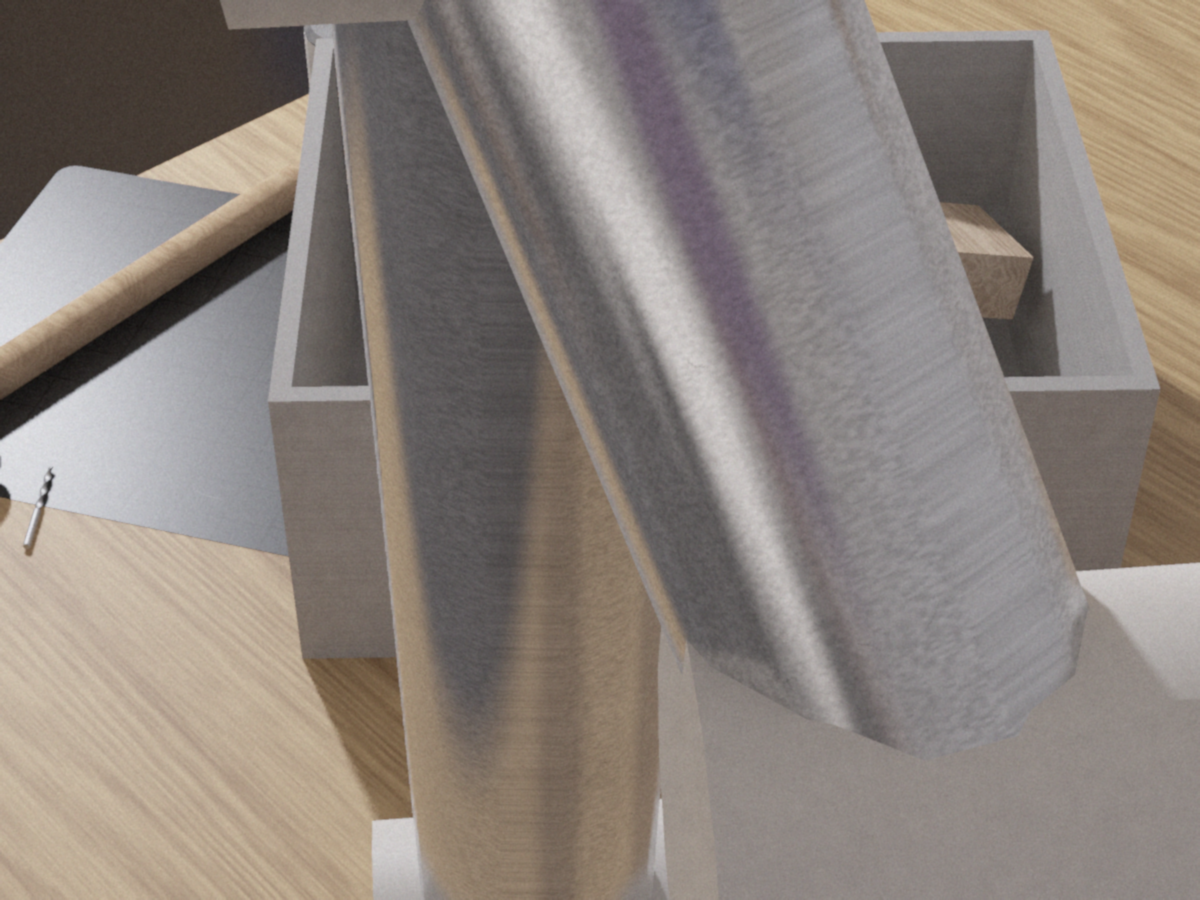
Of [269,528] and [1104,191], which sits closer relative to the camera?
[269,528]

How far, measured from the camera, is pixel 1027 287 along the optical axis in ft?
4.098

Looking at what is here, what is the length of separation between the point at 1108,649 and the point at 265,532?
80.8cm

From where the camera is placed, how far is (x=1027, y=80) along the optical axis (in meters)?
1.241

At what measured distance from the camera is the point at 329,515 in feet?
3.453

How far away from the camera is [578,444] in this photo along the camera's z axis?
0.511 m

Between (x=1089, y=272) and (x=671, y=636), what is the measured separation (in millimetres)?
717

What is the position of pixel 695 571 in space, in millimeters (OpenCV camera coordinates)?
(18, 22, 412)

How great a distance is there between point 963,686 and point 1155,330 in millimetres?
945

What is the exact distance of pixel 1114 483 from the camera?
41.31 inches

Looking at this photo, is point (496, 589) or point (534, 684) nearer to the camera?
point (496, 589)

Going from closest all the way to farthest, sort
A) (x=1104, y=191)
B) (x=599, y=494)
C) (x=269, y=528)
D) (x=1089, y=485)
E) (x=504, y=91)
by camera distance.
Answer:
1. (x=504, y=91)
2. (x=599, y=494)
3. (x=1089, y=485)
4. (x=269, y=528)
5. (x=1104, y=191)

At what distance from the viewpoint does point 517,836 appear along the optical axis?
0.660 m

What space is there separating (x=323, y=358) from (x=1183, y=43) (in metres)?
0.704

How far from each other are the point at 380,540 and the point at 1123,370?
0.355 m

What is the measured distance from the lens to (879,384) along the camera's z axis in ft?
1.294

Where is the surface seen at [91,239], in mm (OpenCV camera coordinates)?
(-310, -128, 1373)

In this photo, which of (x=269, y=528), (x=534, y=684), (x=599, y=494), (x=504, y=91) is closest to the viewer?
(x=504, y=91)

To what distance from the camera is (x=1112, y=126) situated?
146.3cm

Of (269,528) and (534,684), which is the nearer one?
(534,684)

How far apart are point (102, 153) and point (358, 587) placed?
203.0 centimetres

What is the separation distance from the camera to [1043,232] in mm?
1206

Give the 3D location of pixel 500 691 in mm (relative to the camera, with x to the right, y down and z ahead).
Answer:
(-26, 64, 595)
